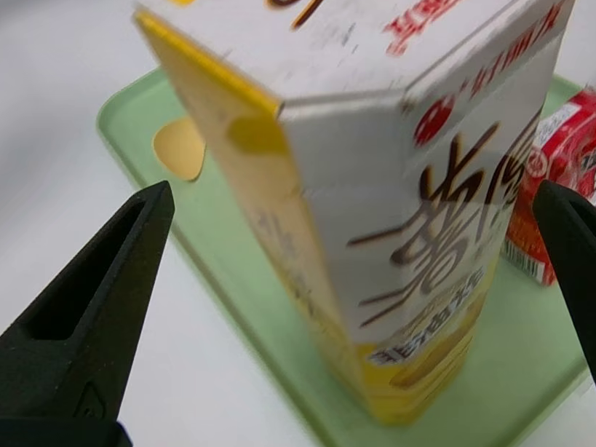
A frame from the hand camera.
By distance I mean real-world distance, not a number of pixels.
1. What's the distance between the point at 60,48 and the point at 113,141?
Approximately 186 mm.
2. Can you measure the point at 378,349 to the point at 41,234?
Approximately 304 mm.
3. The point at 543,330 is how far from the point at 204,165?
Approximately 246 mm.
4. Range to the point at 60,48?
Approximately 495 mm.
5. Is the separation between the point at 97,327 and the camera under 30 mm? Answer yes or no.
No.
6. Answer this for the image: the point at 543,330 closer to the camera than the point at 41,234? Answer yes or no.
Yes.
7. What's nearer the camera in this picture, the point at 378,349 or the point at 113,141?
The point at 378,349.
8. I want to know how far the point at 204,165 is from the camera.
Approximately 353 mm.
